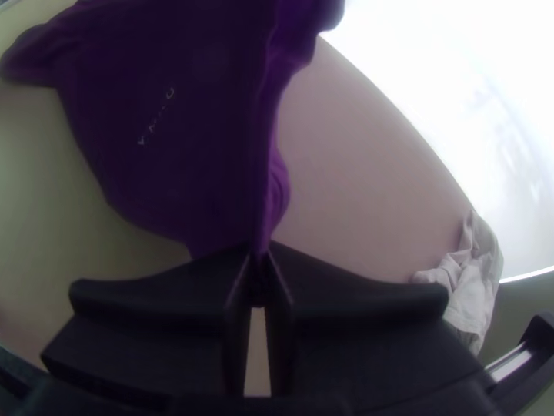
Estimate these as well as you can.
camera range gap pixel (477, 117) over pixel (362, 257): 5.1 inches
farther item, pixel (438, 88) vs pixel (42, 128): Pixel (438, 88)
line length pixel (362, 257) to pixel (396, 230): 3.0 inches
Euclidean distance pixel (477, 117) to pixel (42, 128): 32.2 inches
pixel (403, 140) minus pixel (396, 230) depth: 2.4 inches
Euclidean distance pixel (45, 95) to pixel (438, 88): 29.9 inches
